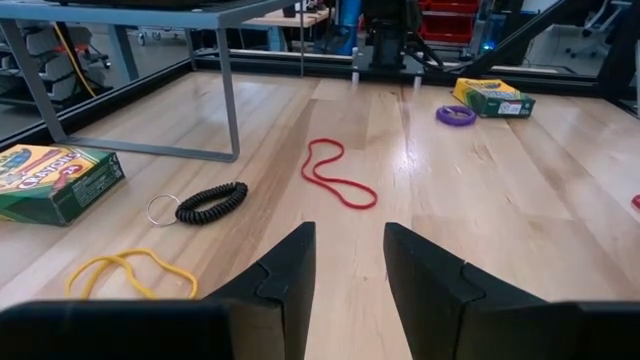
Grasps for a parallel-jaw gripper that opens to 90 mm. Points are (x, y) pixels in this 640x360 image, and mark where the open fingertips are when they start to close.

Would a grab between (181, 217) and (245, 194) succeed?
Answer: No

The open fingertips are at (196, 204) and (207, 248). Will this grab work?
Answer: No

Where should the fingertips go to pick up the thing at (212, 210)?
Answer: [[189, 188], [246, 224]]

